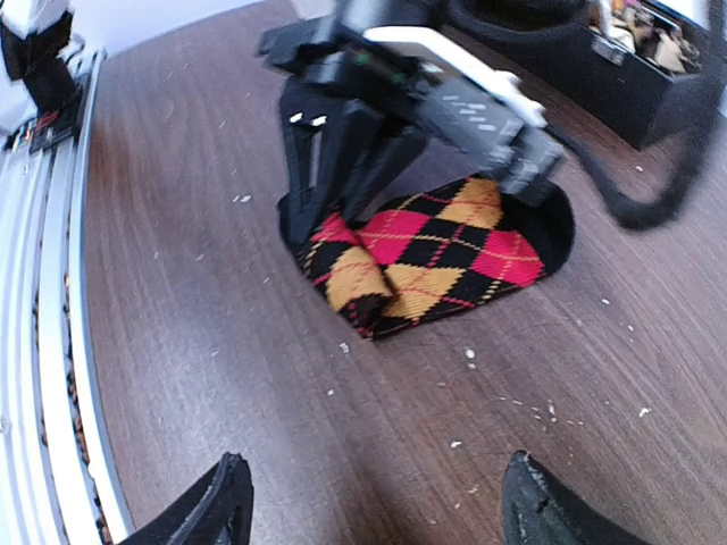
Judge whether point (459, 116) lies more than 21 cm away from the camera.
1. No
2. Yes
1.
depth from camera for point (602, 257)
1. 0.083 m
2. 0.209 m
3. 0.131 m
2.
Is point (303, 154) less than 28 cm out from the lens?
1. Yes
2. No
1.
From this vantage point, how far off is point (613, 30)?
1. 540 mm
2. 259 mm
2.
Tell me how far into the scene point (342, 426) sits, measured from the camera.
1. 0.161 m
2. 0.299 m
1.
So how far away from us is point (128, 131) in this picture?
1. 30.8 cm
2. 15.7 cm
1.
